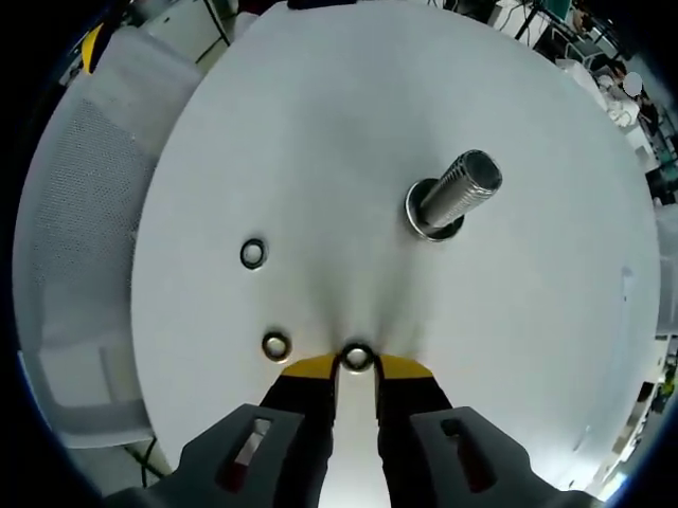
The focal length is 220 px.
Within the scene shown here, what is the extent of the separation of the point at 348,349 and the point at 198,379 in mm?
114

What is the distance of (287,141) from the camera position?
5.40 inches

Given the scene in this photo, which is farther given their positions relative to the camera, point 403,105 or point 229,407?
point 403,105

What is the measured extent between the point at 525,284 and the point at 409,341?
97mm

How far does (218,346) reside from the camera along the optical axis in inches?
4.85

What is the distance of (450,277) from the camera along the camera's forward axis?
0.13 m

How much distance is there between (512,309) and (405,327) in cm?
8.0

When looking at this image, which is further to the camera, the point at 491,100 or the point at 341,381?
the point at 491,100

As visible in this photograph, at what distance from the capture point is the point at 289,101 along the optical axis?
0.466 feet

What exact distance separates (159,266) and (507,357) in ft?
0.88

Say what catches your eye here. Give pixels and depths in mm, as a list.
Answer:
- small washer (357, 357): 122 mm

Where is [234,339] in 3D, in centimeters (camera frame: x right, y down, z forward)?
(-7.1, 5.1, 12.4)

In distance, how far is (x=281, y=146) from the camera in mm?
137

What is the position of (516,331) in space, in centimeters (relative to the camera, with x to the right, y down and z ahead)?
(12.0, 5.1, 12.0)

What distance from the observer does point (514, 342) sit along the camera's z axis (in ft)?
0.39

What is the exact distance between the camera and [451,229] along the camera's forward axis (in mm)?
113

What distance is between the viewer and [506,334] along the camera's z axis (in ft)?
0.40
